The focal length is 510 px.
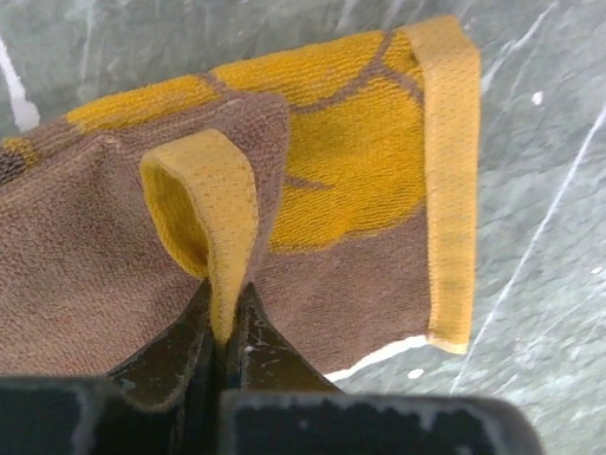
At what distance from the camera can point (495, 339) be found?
9.92 inches

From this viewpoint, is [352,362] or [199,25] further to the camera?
[352,362]

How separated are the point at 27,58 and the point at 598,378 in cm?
32.8

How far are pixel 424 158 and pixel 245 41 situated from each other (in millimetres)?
66

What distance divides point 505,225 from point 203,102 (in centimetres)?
13.8

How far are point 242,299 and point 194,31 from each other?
0.071 meters

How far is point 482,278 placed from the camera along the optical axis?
0.737ft

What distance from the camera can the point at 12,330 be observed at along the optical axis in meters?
0.140

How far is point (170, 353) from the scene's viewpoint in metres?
0.086

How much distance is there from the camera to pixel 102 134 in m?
0.124

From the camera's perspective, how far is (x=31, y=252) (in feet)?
0.423

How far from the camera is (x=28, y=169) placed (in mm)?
123

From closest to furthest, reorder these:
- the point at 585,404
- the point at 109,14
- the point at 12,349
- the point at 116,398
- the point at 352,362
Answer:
the point at 116,398, the point at 109,14, the point at 12,349, the point at 352,362, the point at 585,404

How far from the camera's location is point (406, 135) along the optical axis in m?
0.156

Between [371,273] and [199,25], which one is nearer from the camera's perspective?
[199,25]

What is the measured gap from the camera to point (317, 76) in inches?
5.40

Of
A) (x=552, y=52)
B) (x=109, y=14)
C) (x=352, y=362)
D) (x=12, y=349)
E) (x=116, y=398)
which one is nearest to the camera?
(x=116, y=398)

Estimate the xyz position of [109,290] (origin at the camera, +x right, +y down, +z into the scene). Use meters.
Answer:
(-0.057, 0.018, 0.145)

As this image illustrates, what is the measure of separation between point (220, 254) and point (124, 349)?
0.068 metres

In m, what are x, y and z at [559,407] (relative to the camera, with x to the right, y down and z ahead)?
(0.148, 0.104, 0.309)

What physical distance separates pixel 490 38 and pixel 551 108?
0.041 m

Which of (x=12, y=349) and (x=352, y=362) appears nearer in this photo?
(x=12, y=349)

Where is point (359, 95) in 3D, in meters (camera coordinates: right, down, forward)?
(0.015, -0.037, 0.143)
